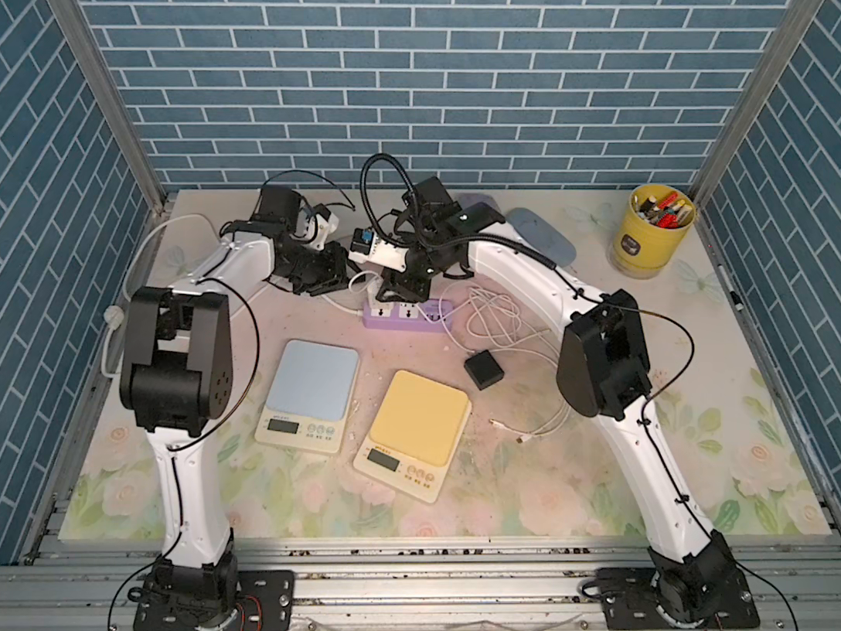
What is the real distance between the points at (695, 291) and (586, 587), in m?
0.587
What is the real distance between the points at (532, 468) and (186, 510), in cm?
50.4
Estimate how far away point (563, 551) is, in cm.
82.5
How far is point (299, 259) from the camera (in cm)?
85.8
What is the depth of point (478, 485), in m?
0.851
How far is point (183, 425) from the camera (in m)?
0.574
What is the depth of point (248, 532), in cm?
81.0
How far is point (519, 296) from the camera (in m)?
0.693
